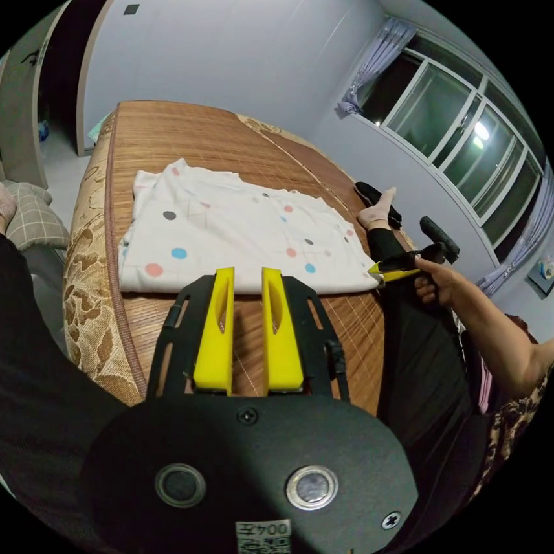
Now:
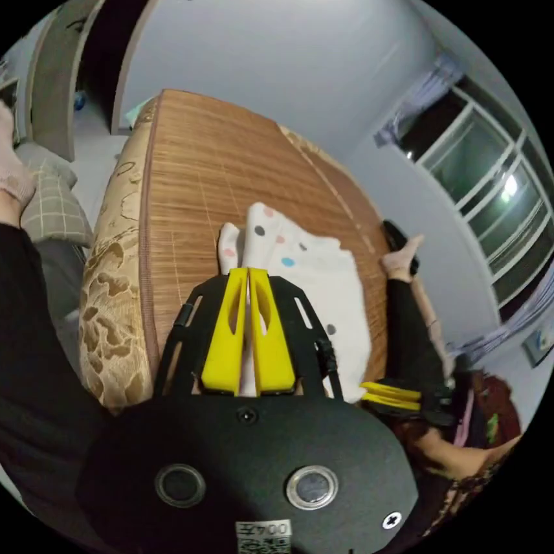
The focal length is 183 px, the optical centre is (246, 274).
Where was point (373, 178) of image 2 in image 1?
[341, 149]
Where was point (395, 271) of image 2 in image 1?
[374, 223]
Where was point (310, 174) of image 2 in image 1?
[271, 151]
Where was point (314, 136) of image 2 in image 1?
[276, 120]
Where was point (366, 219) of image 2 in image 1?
[337, 183]
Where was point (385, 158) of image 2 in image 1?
[349, 127]
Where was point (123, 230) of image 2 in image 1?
[91, 218]
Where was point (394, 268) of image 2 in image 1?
[373, 221]
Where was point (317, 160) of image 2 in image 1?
[279, 139]
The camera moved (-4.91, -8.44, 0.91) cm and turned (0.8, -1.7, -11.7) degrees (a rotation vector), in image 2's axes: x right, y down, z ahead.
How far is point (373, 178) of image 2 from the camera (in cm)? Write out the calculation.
Same point in image 1: (341, 149)
Lens distortion: too large to triangulate
Depth by eye ≈ 216.0 cm
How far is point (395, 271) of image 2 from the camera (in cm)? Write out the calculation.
Same point in image 1: (374, 223)
Lens distortion: too large to triangulate
Depth by eye ≈ 69.8 cm
